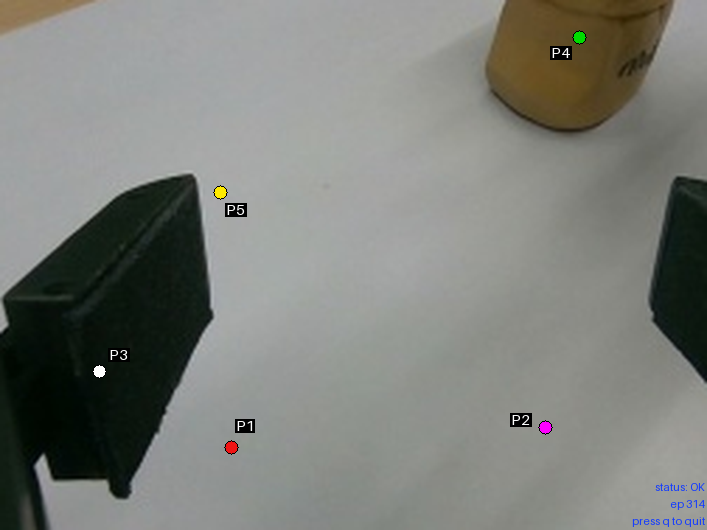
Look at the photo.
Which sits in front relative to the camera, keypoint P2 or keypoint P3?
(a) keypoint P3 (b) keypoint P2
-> a
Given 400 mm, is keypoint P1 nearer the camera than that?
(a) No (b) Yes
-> b
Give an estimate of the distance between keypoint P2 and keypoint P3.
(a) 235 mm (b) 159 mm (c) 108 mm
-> b
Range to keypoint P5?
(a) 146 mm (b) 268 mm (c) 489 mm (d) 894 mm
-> b
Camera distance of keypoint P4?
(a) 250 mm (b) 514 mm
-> a
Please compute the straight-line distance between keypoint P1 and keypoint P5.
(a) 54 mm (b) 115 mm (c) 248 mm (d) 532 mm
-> b
